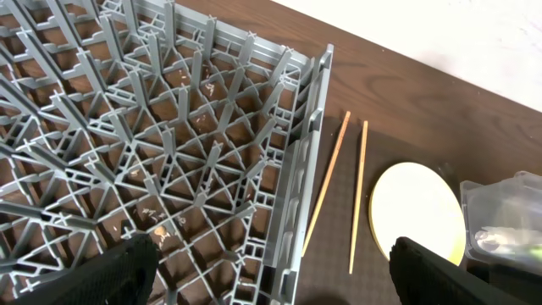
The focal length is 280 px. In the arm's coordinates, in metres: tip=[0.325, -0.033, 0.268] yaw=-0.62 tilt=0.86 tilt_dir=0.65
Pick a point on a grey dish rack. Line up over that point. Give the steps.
Grey dish rack: at (169, 145)
Where the gripper would land: (199, 252)
Gap right in the image ≈ -0.049 m
Gap up in the image ≈ 0.116 m
Image right, in the arm's axes = (cos(yaw), sin(yaw)) = (cos(-0.62), sin(-0.62)) = (0.814, -0.581)
Image up, in the arm's axes = (-sin(yaw), cos(yaw)) = (0.581, 0.814)
Move = gap right × image right + gap up × image up = -0.049 × (0.814, -0.581) + 0.116 × (0.581, 0.814) = (0.028, 0.123) m
Target = tip + move = (0.325, -0.033) + (0.028, 0.123) = (0.353, 0.090) m
Distance to move = √(0.028² + 0.123²) = 0.126 m
Lined up already (within 0.02 m)? 0.126 ≥ 0.02, so no
